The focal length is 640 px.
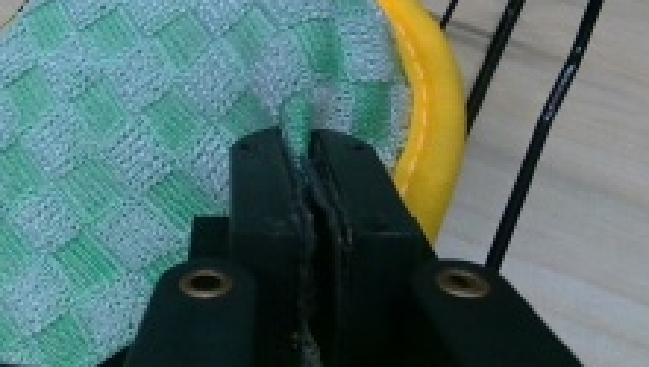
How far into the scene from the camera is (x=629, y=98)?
221mm

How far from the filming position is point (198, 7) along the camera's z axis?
122mm

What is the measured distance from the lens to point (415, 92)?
0.14 metres

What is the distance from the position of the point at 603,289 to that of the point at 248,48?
0.424ft

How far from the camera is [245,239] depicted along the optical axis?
7.7 cm

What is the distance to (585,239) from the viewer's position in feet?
0.65

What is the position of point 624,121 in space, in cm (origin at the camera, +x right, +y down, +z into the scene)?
(9.4, -2.0, 21.7)

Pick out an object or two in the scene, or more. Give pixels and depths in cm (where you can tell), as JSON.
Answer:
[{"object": "black wire rack", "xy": [559, 86]}, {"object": "round pot holder", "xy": [177, 145], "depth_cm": 11.1}]

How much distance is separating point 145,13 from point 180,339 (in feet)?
0.27

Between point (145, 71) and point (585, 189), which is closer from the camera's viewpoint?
point (145, 71)

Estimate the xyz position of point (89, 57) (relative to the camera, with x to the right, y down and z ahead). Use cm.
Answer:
(-4.7, -2.5, 12.1)

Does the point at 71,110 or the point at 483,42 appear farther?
the point at 483,42

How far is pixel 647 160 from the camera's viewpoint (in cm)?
21.1

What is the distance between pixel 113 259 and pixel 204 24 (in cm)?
4.7

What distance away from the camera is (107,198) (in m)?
0.11

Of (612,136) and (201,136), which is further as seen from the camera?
(612,136)

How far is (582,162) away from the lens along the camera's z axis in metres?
0.21

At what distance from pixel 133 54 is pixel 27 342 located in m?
0.06
